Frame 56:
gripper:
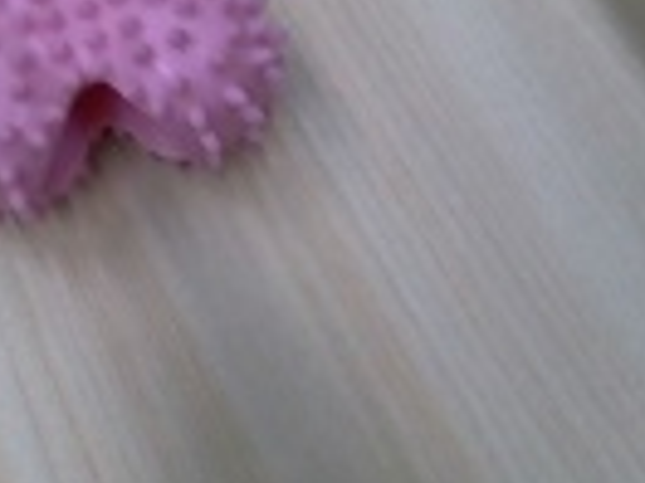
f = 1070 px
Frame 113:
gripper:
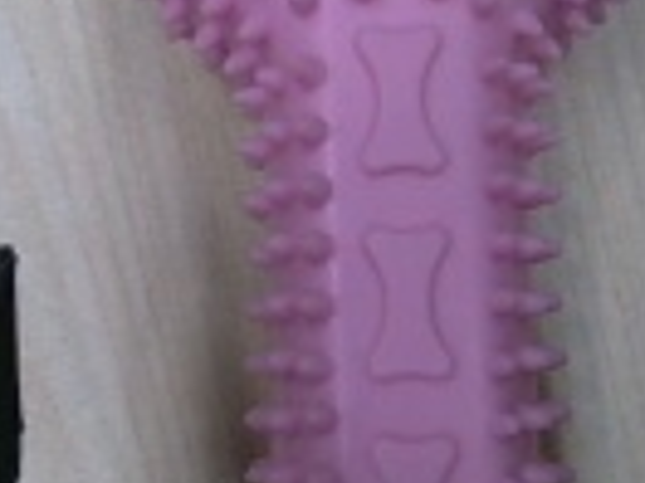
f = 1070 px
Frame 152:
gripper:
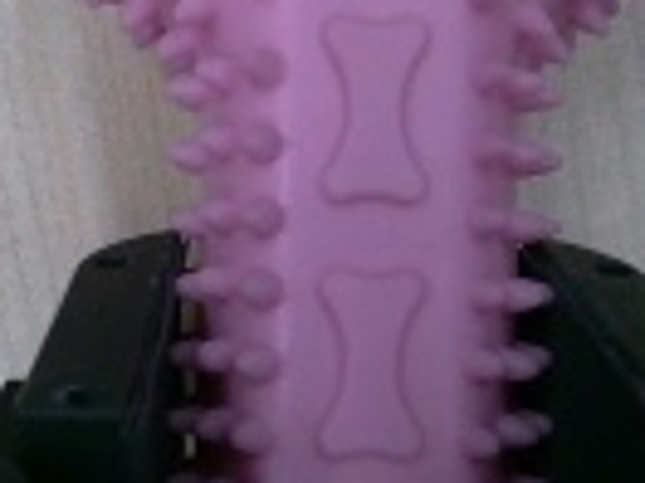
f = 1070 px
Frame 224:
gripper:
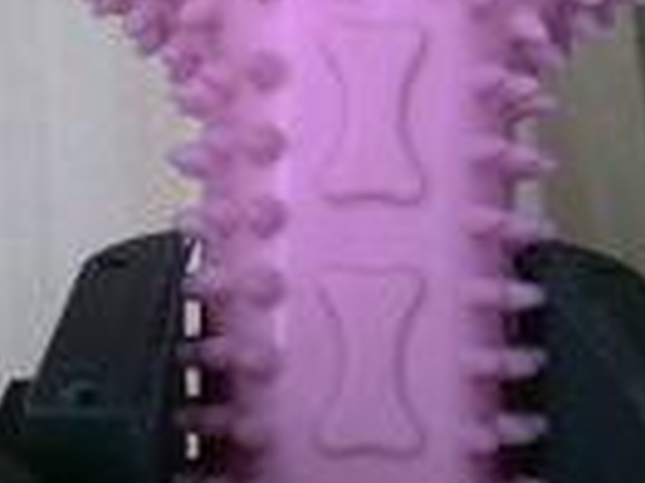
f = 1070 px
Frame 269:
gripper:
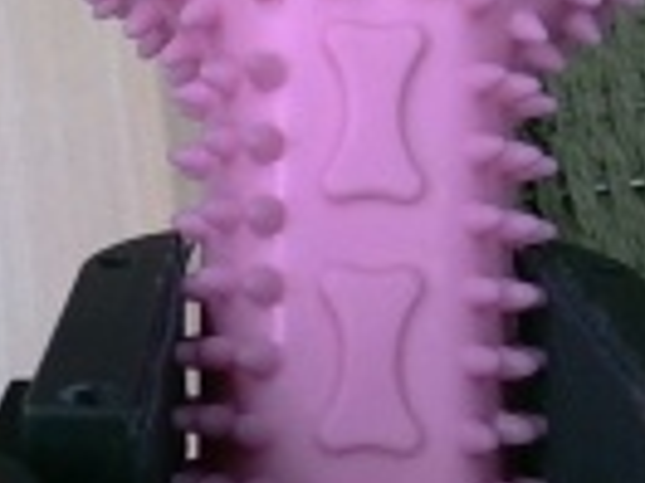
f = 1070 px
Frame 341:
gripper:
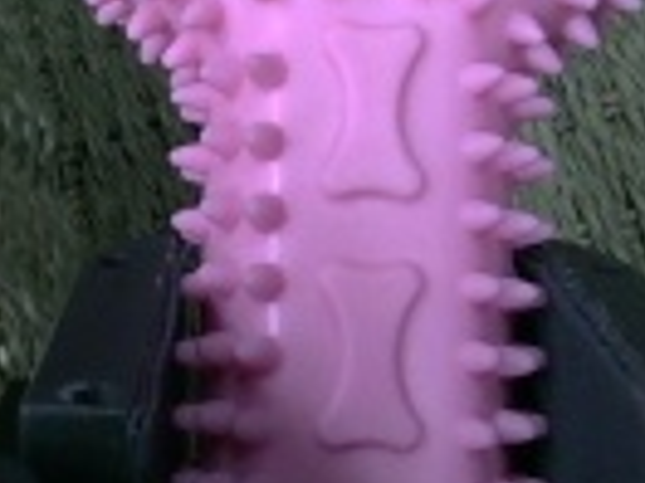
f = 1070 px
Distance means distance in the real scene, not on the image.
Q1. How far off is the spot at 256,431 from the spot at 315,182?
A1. I'd say 0.02 metres.

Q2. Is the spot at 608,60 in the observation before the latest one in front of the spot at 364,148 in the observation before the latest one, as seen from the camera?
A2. No

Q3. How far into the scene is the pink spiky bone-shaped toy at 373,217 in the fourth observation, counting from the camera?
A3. Around 0.08 metres.

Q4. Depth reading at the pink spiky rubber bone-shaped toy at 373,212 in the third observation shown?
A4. 0.08 metres, roughly.

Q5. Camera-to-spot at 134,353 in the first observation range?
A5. About 0.17 metres from the camera.

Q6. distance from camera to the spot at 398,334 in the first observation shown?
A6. Roughly 0.17 metres from the viewpoint.

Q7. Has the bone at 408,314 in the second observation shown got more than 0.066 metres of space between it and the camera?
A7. Yes

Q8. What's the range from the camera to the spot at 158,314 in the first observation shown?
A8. Looks like 0.17 metres.

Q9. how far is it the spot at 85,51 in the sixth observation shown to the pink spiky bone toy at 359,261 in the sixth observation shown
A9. ~0.17 metres

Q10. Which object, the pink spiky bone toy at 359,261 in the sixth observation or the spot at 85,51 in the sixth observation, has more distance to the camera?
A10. The farther one is the spot at 85,51 in the sixth observation.

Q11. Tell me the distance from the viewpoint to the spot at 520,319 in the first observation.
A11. Looks like 0.17 metres.

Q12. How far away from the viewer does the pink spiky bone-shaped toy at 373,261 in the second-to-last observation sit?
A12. Estimated at 0.08 metres.

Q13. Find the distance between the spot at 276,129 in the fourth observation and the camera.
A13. 0.08 metres.

